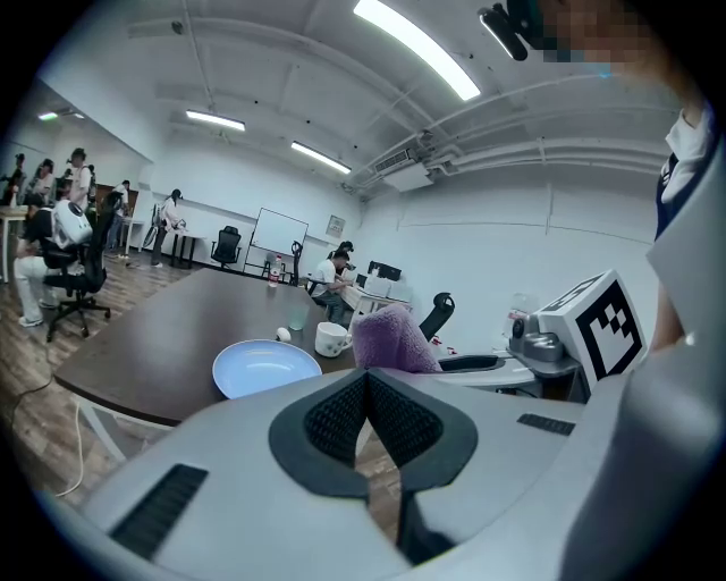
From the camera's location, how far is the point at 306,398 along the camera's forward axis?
0.067 m

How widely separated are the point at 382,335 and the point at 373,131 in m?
3.658

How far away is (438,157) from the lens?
216.1cm

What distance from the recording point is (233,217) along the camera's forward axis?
3.335m

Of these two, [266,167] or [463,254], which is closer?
[463,254]

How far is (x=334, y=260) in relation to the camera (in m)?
2.684

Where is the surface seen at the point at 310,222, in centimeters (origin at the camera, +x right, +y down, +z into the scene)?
(-149.3, -178.4, 439.1)

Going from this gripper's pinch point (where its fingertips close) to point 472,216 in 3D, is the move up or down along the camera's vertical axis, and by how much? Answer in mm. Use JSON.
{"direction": "up", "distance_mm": 1155}

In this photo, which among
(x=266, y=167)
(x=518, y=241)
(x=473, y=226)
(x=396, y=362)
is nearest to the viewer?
(x=396, y=362)

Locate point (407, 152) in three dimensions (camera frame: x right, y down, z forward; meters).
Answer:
(0.684, -2.192, 2.306)

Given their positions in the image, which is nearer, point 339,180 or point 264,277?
point 264,277

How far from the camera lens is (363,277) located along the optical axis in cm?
243.0

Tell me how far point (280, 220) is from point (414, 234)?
10.370 feet

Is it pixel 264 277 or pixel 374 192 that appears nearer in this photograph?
pixel 264 277

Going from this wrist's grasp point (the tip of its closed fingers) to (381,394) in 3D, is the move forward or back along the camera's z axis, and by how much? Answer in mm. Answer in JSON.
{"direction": "back", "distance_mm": 22}

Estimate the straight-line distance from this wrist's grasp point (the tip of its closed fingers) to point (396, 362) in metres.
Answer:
0.019

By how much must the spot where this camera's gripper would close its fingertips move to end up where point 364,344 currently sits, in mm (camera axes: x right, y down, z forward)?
(-8, -11, 16)

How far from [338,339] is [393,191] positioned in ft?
15.011

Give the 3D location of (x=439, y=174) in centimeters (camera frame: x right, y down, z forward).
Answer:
(132.9, -205.1, 261.0)

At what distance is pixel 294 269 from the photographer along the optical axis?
2309mm

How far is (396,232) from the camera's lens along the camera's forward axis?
11.966ft

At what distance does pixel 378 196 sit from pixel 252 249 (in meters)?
3.657

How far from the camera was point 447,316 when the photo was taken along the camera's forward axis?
1.455 metres

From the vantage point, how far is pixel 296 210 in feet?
13.527

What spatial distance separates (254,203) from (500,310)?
520.3 cm

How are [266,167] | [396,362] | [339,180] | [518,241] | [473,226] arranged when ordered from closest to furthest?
[396,362] → [518,241] → [473,226] → [266,167] → [339,180]

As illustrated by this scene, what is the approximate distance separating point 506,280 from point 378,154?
331.8 centimetres
